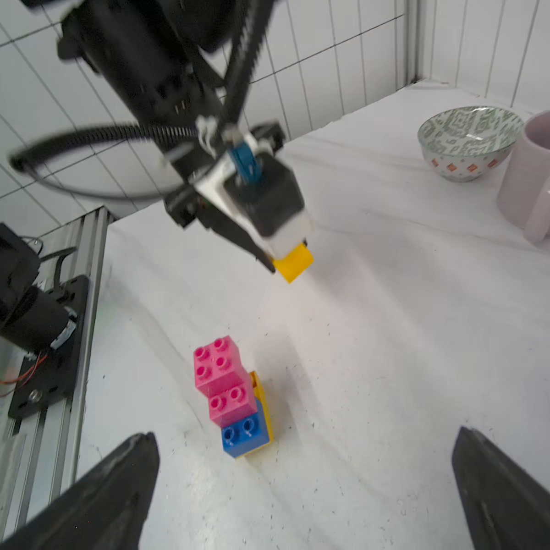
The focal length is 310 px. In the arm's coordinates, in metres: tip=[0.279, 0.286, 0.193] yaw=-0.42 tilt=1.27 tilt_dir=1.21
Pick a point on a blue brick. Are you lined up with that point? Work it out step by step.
Blue brick: pixel (243, 436)
Going straight down, the gripper lands at: (350, 542)
Gap right in the image ~ -0.075 m
Gap up in the image ~ 0.057 m
Image right, in the arm's axes = (cos(yaw), sin(yaw)) = (cos(-0.42), sin(-0.42)) = (0.913, -0.408)
Image up, in the arm's axes = (-sin(yaw), cos(yaw)) = (0.408, 0.913)
Move = gap right * image right + gap up * image up = -0.075 * (0.913, -0.408) + 0.057 * (0.408, 0.913) = (-0.045, 0.083) m
Target = tip + move = (0.279, 0.286) + (-0.045, 0.083) = (0.234, 0.369) m
Length of the move = sqrt((-0.045)**2 + 0.083**2) = 0.094 m
Lined up (within 0.02 m)? 0.094 >= 0.02, so no
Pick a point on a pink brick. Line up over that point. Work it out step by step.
Pink brick: pixel (219, 371)
Going straight down, the gripper lands at: (350, 542)
Gap right in the image ~ -0.085 m
Gap up in the image ~ 0.087 m
Image right, in the arm's axes = (cos(yaw), sin(yaw)) = (cos(-0.42), sin(-0.42)) = (0.913, -0.408)
Image up, in the arm's axes = (-sin(yaw), cos(yaw)) = (0.408, 0.913)
Move = gap right * image right + gap up * image up = -0.085 * (0.913, -0.408) + 0.087 * (0.408, 0.913) = (-0.042, 0.114) m
Target = tip + move = (0.279, 0.286) + (-0.042, 0.114) = (0.237, 0.400) m
Length of the move = sqrt((-0.042)**2 + 0.114**2) = 0.121 m
Already lined up (within 0.02 m)? 0.121 >= 0.02, so no
